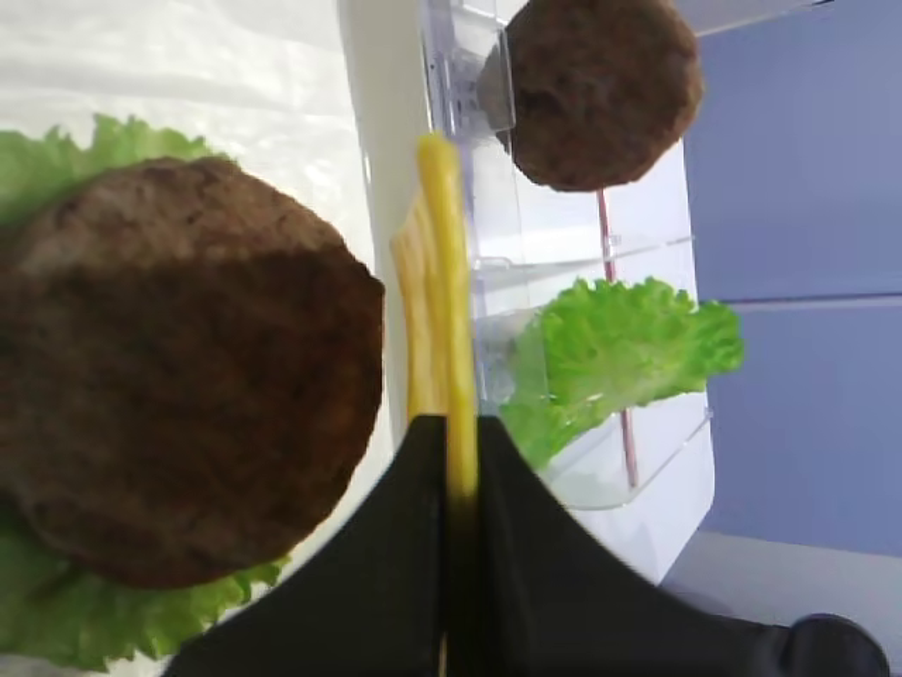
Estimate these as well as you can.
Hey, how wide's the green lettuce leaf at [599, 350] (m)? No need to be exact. 0.09 meters
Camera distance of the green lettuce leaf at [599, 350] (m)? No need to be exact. 0.29 meters
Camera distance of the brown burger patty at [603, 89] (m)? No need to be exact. 0.28 meters
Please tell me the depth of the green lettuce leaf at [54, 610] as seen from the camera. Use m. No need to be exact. 0.13 meters
